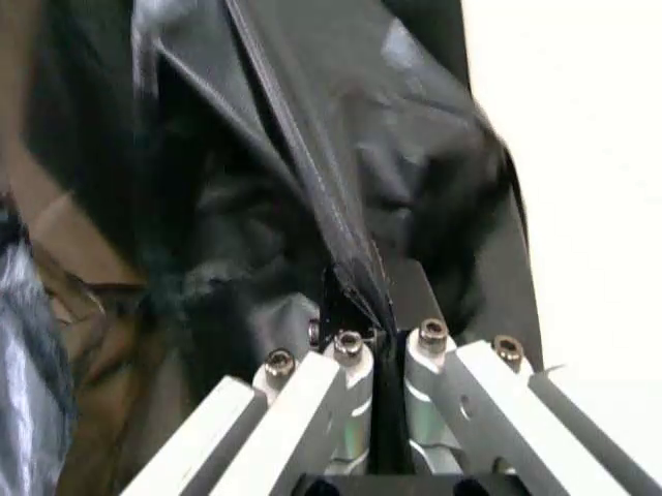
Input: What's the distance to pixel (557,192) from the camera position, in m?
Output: I'd say 0.244 m.
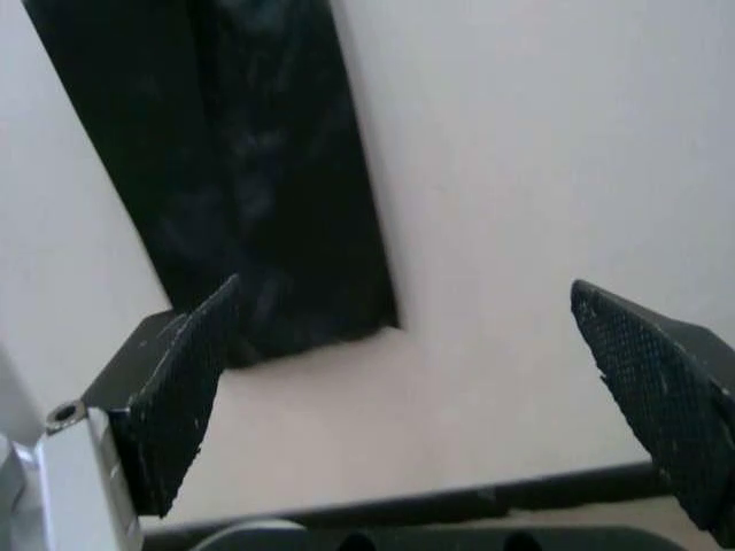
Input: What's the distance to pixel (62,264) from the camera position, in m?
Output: I'd say 0.605 m.
